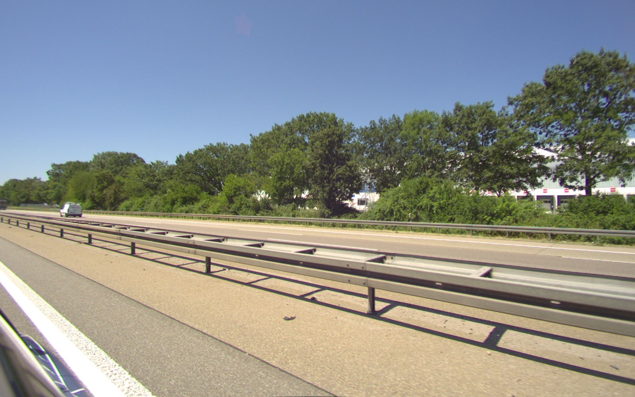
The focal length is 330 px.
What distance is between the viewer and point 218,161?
208 ft

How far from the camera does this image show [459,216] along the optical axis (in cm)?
2365

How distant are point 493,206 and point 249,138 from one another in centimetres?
4140

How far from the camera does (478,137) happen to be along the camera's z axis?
3397 cm

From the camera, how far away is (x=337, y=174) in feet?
95.3

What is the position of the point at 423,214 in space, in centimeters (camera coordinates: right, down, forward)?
(845, 130, 2518)

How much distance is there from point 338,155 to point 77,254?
2340cm

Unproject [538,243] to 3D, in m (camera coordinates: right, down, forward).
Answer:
(11.58, 2.28, 16.87)

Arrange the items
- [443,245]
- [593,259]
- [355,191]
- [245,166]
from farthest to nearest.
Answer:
[245,166] > [355,191] > [443,245] > [593,259]

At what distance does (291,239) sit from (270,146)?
42.3 meters

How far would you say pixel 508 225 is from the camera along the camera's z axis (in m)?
19.1

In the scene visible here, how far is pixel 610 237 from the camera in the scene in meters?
17.5

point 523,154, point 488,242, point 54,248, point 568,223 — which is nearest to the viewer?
point 54,248

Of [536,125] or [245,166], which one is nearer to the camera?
[536,125]

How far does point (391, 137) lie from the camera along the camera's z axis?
40161 mm

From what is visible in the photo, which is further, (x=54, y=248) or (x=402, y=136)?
(x=402, y=136)

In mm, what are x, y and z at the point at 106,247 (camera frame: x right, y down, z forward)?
(-7052, 1661, 11303)

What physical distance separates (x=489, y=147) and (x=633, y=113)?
528 inches

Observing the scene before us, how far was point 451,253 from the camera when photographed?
1129 cm

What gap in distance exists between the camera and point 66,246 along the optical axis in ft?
38.3

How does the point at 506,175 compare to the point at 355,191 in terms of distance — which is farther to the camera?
the point at 506,175

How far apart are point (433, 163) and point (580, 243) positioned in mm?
20635

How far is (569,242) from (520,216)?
431 centimetres
